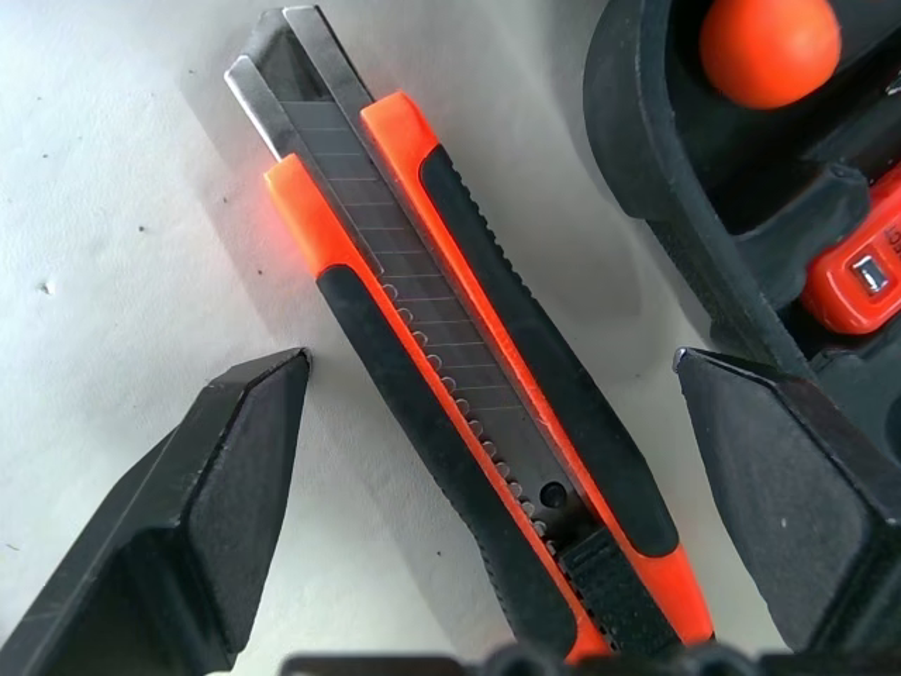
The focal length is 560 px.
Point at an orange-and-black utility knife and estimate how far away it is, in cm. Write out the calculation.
Pixel: (514, 430)
Endpoints: (377, 388), (533, 300)
Size in pixels = √((533 − 377)² + (388 − 300)²) = 179 px
Physical size ≈ 3.0 cm
Depth = focal length × physical size / size in pixels = 560 × 3.0 / 179 = 9.4 cm
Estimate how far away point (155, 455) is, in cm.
6.7
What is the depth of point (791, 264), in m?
0.096
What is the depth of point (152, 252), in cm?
9.8
